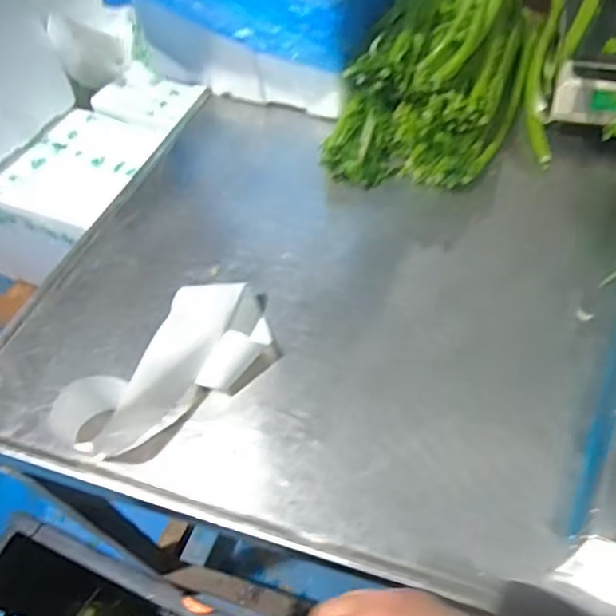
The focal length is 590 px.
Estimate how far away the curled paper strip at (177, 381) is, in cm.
62.1
